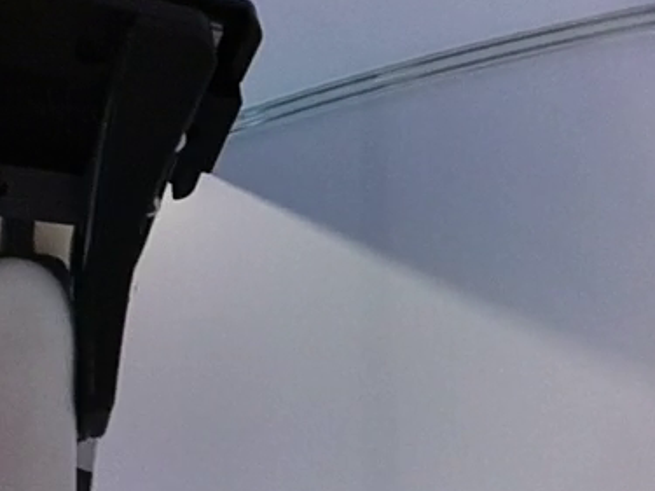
Which is at less depth: pixel (198, 472) or the case at (0, 441)?
Of pixel (198, 472) and the case at (0, 441), nearest the camera position is the case at (0, 441).
Which is at less depth: pixel (563, 158) or pixel (496, 449)?
Of pixel (563, 158) and pixel (496, 449), nearest the camera position is pixel (496, 449).
Which is at less depth: pixel (128, 152) or pixel (212, 332)?
Of pixel (128, 152) and pixel (212, 332), nearest the camera position is pixel (128, 152).
Which is at less depth: pixel (427, 215) or pixel (596, 369)?
Of pixel (427, 215) and pixel (596, 369), nearest the camera position is pixel (596, 369).
Pixel (563, 158) from the case at (0, 441), distance?
The direct distance between pixel (563, 158) and the case at (0, 441) works out to 0.775 m.
